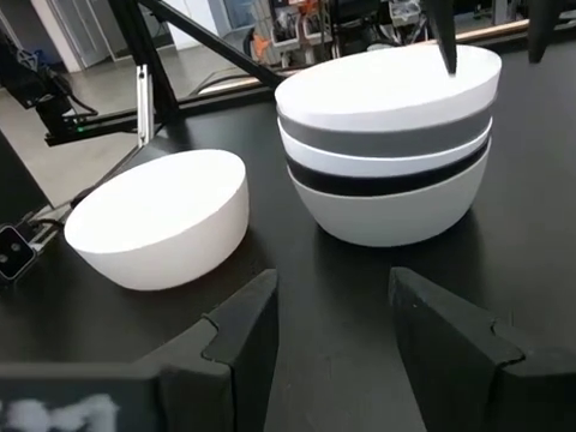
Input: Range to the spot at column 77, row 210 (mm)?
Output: approx. 341 mm
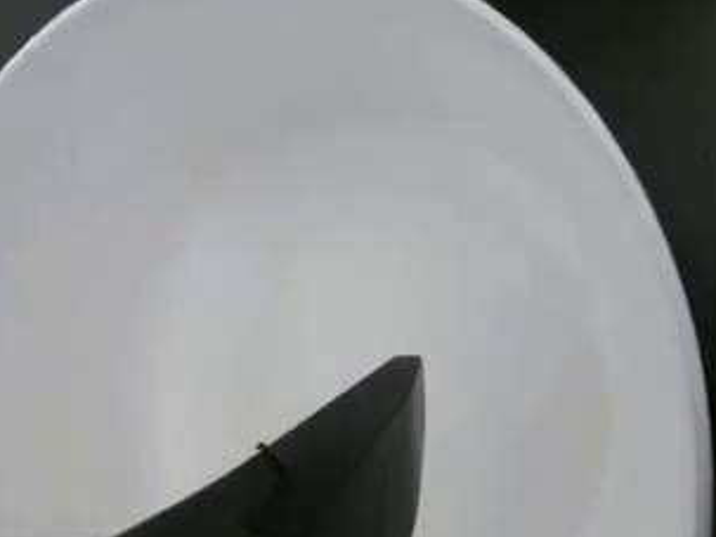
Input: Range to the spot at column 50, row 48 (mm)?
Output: approx. 158 mm
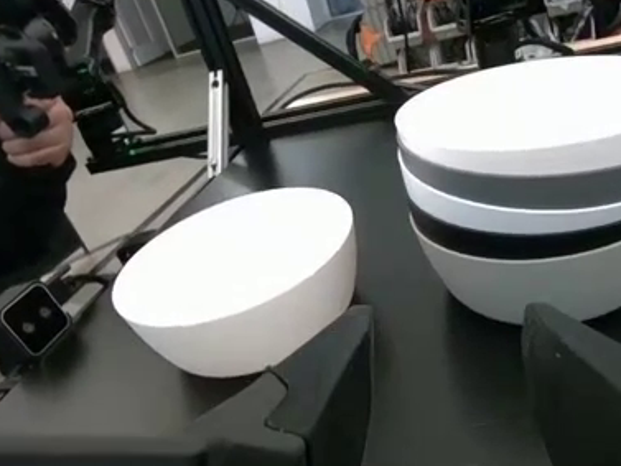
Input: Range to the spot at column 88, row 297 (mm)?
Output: approx. 490 mm
